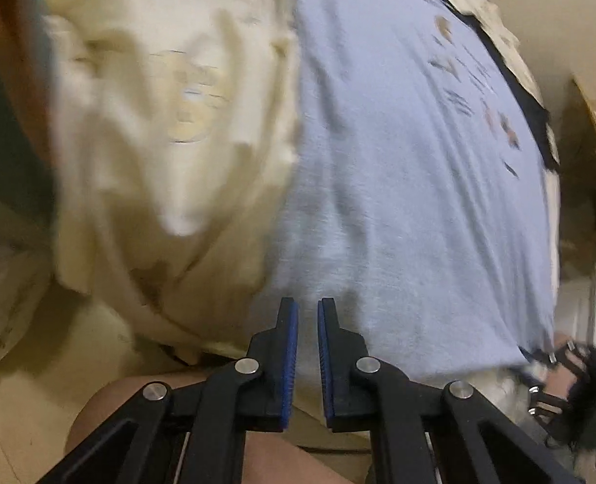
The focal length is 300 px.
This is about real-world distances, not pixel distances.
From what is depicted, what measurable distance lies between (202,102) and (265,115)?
37 millimetres

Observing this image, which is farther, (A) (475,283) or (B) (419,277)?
(A) (475,283)

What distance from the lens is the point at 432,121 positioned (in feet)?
0.869

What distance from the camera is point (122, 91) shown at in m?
0.111

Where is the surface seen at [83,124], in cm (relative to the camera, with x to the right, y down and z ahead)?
(-9.8, -5.2, 10.3)

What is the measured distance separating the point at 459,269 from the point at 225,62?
0.253m

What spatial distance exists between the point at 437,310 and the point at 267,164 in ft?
0.563

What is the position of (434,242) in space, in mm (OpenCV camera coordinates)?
(113, 1, 230)

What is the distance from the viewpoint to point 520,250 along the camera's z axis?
0.357 metres

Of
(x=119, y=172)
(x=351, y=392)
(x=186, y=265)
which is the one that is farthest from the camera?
(x=186, y=265)

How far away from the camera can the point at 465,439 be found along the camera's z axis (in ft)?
0.164

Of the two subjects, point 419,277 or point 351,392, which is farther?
point 419,277

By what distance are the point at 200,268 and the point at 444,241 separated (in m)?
0.199

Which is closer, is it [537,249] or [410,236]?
[410,236]

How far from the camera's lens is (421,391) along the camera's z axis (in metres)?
0.071

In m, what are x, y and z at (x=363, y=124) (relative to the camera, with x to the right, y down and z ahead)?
(0.046, -0.082, 0.197)

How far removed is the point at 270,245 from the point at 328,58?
14.8cm

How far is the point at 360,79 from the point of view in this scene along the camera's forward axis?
209mm

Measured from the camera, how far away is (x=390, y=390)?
6.9 centimetres

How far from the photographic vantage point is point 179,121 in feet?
0.428

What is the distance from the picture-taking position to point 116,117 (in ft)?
0.358

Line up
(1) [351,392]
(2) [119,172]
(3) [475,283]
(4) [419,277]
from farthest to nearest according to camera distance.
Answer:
(3) [475,283] → (4) [419,277] → (2) [119,172] → (1) [351,392]

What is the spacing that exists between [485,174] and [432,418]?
350mm
